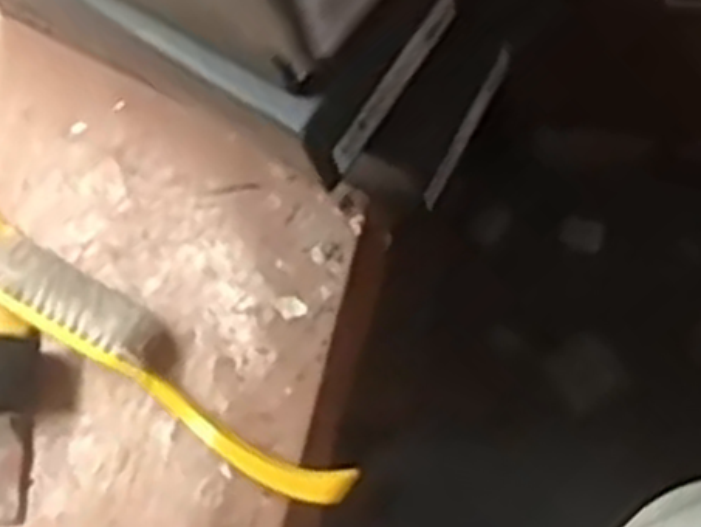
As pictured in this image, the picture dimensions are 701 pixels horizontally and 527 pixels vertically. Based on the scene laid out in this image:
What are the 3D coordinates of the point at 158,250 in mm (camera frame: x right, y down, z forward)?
(-108, -8, 662)

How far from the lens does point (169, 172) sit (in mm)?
671

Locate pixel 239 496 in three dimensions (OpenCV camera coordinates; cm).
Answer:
(-5.8, 12.3, 61.9)

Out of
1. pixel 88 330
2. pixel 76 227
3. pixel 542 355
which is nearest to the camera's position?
pixel 88 330

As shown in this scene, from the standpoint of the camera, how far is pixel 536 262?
131.8 centimetres

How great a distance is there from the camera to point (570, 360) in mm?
1293

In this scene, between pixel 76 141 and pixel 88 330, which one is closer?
pixel 88 330

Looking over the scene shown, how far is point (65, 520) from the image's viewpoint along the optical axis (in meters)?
0.633

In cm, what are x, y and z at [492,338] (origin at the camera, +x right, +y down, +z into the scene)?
(15.7, 8.2, 126.2)

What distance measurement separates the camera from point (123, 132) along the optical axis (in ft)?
2.226

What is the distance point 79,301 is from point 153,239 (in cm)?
6.8

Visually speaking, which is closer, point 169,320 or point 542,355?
point 169,320

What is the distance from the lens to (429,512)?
2.590 feet

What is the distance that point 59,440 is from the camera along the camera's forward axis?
0.641 meters

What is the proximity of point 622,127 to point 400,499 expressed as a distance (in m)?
0.650

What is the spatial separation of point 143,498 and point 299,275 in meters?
0.146

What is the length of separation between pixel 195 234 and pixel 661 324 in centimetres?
79.7

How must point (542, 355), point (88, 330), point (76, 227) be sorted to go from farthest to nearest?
point (542, 355), point (76, 227), point (88, 330)

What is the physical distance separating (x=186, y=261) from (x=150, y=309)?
34 millimetres

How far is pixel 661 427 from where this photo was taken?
4.246 feet

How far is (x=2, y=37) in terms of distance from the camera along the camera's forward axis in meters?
0.694

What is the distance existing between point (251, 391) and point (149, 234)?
10.9 cm

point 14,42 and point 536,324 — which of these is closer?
point 14,42
